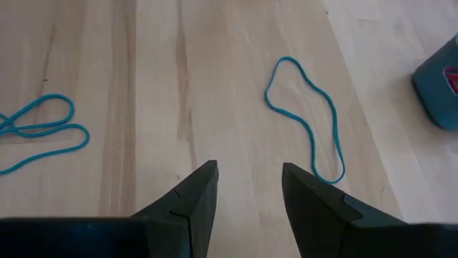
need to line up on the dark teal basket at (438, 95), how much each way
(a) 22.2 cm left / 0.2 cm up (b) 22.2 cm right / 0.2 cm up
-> (b)
